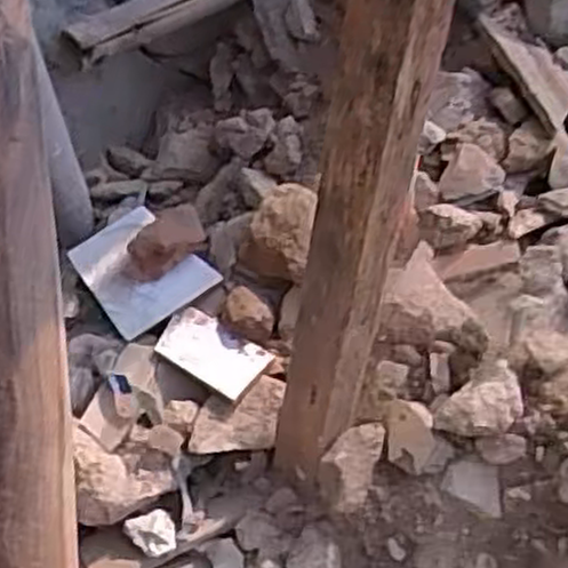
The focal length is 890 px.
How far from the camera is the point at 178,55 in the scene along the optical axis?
130.5cm

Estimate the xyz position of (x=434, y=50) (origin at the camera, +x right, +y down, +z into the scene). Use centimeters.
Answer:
(9.5, -14.7, 57.8)

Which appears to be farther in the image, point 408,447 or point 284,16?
point 284,16

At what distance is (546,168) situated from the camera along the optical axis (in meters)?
1.03

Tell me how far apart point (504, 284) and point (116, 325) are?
435 millimetres

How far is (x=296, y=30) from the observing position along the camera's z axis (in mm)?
1189

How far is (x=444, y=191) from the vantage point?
1.01 meters

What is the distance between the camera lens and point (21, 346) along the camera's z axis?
0.36 m

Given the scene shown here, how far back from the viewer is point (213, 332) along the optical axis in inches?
38.95

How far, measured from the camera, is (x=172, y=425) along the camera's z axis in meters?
0.90

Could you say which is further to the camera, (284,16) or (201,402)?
(284,16)

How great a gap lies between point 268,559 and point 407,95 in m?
0.49

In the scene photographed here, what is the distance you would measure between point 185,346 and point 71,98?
0.40m

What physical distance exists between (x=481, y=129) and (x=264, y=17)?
1.118ft

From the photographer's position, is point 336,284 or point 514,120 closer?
point 336,284

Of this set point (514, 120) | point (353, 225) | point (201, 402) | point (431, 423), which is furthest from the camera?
point (514, 120)

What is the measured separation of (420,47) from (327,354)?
11.24 inches

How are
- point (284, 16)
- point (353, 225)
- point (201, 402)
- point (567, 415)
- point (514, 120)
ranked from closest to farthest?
point (353, 225) < point (567, 415) < point (201, 402) < point (514, 120) < point (284, 16)

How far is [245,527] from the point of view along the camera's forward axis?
2.942 feet

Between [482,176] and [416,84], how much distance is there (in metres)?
0.43

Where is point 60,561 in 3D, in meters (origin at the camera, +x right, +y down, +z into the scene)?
(-0.092, 0.114, 0.358)

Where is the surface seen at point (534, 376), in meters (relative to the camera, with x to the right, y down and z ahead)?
(0.228, 0.085, 0.821)

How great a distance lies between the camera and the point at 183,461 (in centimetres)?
89.5
